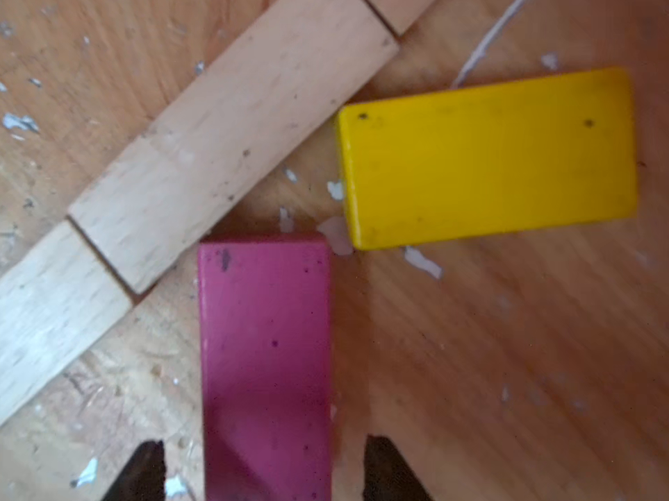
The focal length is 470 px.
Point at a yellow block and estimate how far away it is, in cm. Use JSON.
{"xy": [487, 159], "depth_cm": 10.0}
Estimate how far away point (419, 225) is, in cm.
10.1
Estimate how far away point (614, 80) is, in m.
0.096
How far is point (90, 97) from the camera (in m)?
0.116
